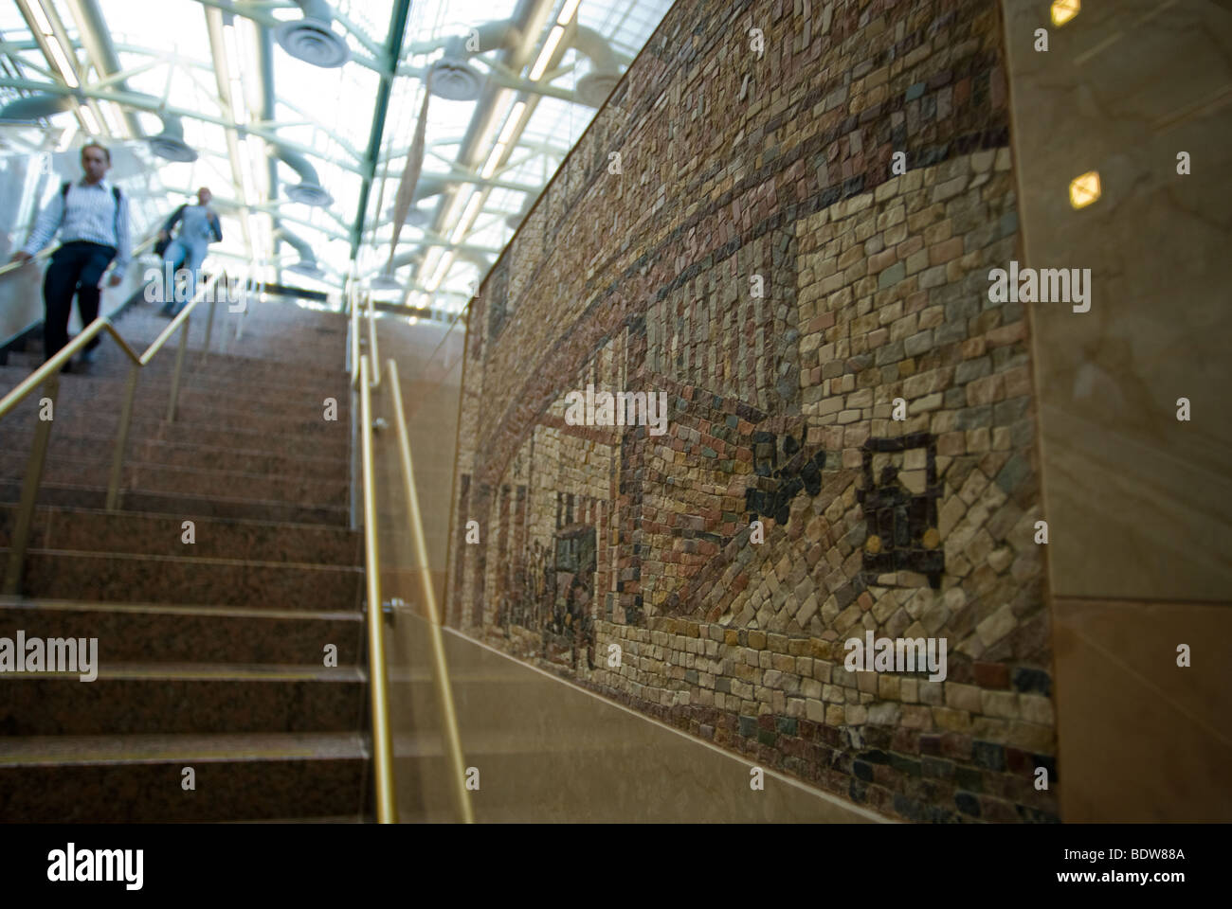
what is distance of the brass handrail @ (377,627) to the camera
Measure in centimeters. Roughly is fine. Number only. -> 422
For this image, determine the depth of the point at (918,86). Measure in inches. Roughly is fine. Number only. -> 103
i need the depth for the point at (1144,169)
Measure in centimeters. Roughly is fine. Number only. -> 241
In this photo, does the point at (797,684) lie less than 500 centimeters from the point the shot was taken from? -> yes
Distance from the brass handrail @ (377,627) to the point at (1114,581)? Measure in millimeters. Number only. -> 2886
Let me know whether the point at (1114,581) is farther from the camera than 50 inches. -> yes
